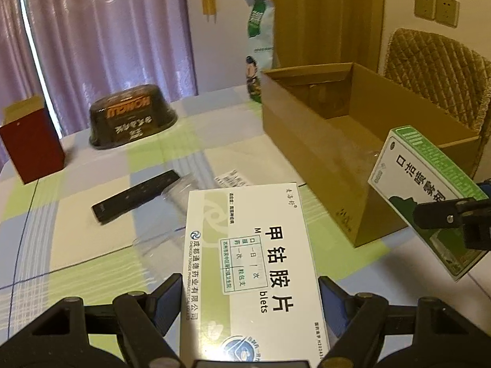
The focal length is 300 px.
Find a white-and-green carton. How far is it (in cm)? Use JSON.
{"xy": [253, 305], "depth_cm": 13.5}
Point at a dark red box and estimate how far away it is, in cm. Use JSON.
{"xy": [27, 133], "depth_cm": 44.8}
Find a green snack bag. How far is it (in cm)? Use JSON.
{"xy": [259, 60], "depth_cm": 61.2}
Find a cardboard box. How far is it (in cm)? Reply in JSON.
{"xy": [323, 103], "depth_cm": 58.6}
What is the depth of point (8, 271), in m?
0.343
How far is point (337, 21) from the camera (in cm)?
78.3
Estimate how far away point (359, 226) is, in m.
0.333
